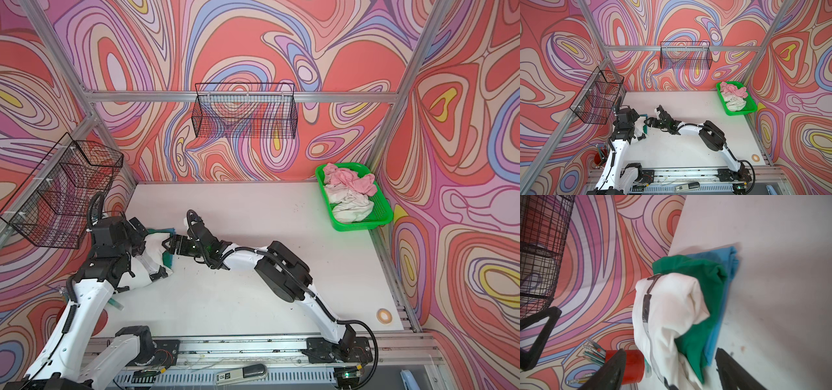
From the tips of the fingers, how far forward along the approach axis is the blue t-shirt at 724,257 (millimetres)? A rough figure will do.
115

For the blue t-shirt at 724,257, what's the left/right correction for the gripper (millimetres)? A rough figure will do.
right 88

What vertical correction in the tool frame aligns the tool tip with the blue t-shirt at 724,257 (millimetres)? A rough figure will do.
up 55

